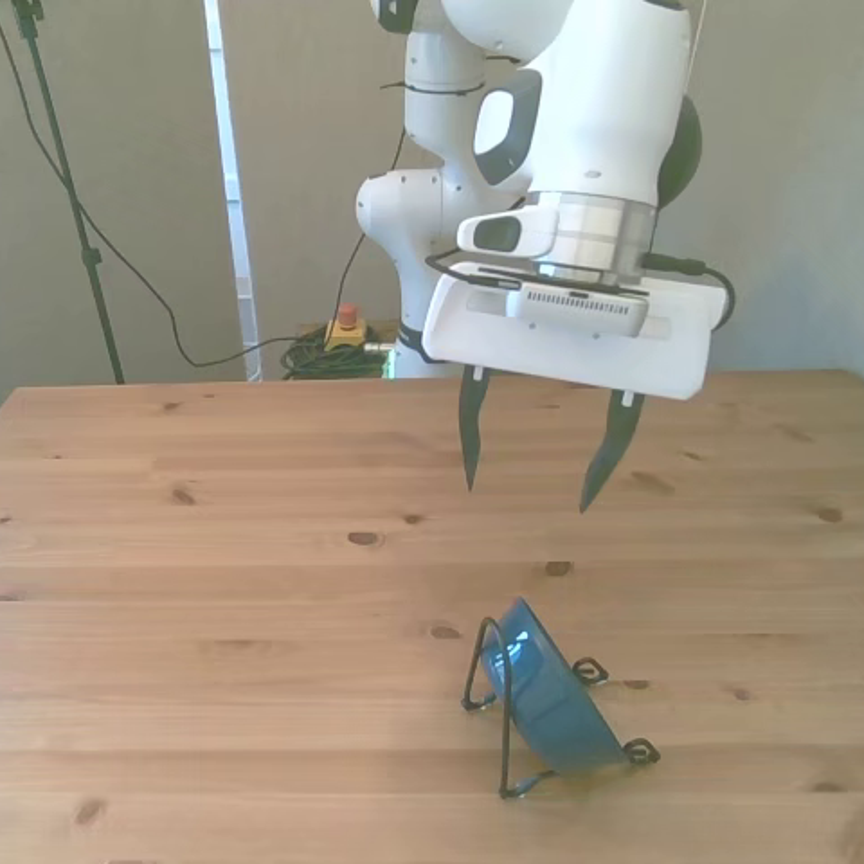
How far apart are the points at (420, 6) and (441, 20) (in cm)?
3.4
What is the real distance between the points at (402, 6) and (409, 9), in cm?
0.9
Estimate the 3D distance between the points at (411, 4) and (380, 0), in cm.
3.8
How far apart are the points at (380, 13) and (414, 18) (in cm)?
4.2
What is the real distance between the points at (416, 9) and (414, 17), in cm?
1.0
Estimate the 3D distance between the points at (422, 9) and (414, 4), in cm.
1.1
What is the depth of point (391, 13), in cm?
81.5
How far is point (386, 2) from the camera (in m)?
0.807
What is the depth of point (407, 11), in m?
0.808
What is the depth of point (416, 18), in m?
0.820
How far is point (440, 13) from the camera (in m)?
0.812
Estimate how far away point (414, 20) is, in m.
0.825
